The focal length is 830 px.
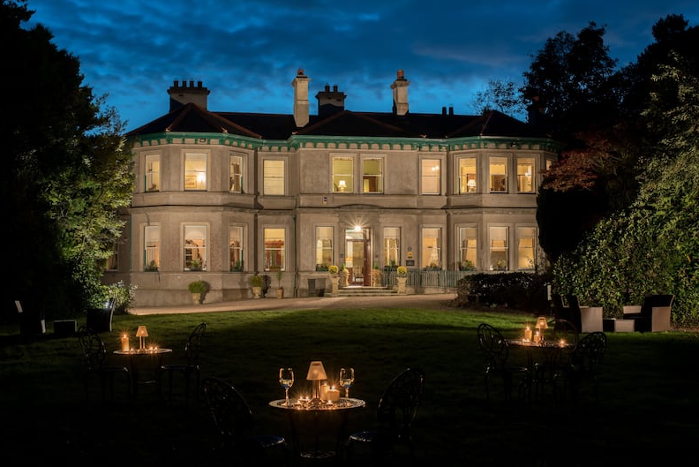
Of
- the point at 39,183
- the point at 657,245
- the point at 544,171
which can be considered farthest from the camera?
the point at 544,171

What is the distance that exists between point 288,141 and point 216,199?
4.15 m

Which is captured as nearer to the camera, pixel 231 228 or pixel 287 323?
pixel 287 323

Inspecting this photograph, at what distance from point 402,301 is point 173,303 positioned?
34.4 feet

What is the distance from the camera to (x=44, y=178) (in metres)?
25.7

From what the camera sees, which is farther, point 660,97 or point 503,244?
point 503,244

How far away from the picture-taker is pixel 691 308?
845 inches

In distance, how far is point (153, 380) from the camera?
40.8ft

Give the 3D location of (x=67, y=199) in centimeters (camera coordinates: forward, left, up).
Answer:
(2665, 901, 107)

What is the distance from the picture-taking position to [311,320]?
22610 mm

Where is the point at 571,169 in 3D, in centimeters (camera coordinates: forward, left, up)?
(2930, -779, 226)

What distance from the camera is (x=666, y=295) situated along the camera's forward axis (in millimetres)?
20775

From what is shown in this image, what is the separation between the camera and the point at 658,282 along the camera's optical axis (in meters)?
21.7

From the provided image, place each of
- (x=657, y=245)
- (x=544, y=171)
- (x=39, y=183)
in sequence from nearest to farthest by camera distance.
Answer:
(x=657, y=245), (x=39, y=183), (x=544, y=171)

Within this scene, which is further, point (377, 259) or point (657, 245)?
point (377, 259)

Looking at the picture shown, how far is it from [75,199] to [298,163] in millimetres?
11448

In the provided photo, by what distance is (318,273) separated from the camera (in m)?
35.4

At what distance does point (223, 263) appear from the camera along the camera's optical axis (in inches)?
1385

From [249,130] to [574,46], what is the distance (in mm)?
18239

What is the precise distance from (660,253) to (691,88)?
427 cm

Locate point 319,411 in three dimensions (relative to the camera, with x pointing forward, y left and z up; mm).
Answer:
(7590, 277, -1622)

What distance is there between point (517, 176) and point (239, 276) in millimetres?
12854

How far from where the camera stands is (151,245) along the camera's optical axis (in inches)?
1407
